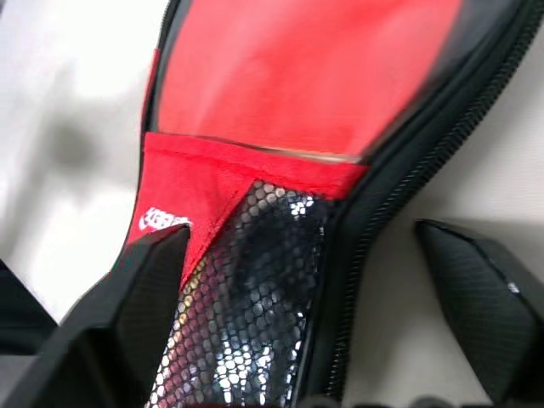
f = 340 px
From the lens, pixel (246, 342) is about ten centimetres away.
The distance between the camera and pixel (517, 279) comes out to six centimetres.
Taking depth into account, pixel (440, 267) and pixel (359, 229) are two centimetres apart.
Pixel (161, 252) has a depth from the camera of eight centimetres.
Given pixel (457, 101) and pixel (80, 112), the farther one from the lens is pixel (80, 112).
Looking through the camera, pixel (440, 267) is about eight centimetres away.
